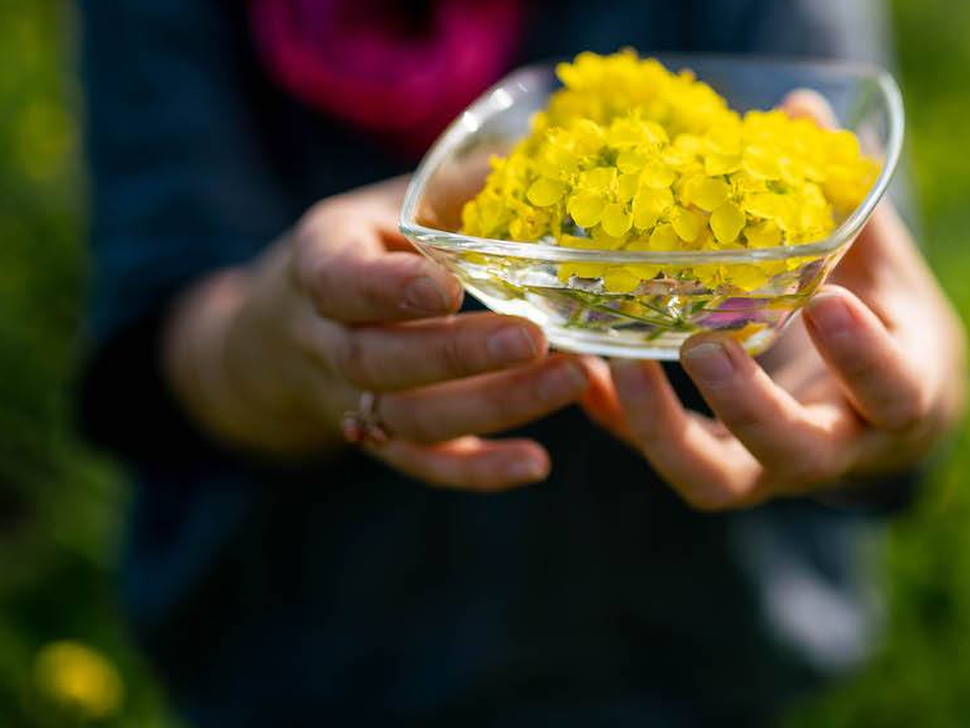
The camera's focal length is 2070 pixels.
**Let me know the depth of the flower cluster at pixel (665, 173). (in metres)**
0.593 m

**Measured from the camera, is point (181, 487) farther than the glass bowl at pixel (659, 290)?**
yes

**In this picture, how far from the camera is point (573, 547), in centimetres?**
87.5 cm

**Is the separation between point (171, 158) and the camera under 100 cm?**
yes

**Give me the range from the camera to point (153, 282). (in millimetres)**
823 mm

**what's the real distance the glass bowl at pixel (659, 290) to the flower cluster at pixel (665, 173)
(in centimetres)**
3.4 cm

